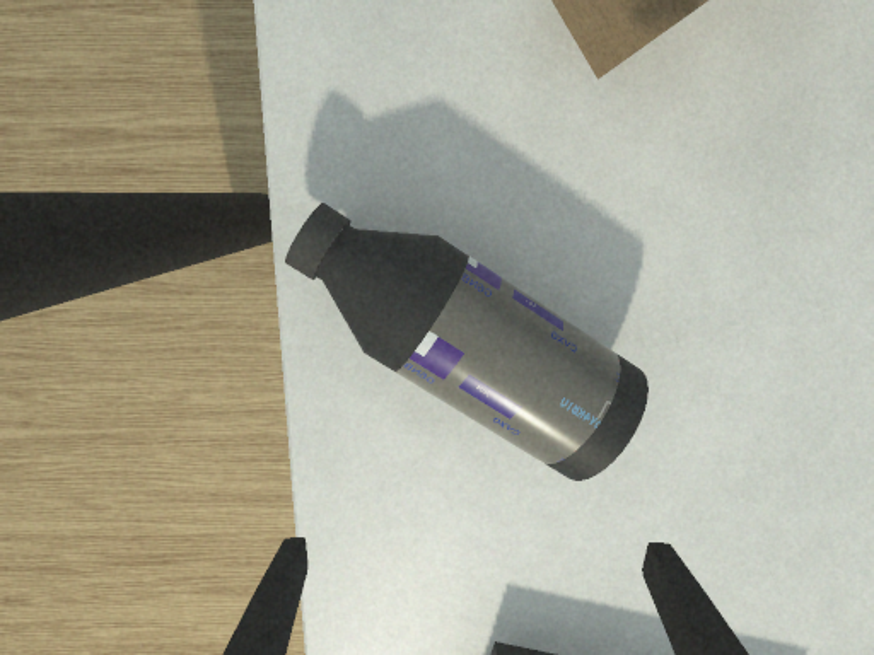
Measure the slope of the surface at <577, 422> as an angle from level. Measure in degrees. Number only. 1
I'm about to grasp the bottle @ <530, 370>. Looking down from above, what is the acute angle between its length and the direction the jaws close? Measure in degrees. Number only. 32
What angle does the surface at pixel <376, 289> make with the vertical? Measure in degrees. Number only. 61
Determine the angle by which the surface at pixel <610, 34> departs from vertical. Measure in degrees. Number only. 0
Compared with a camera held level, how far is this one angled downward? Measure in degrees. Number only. 76
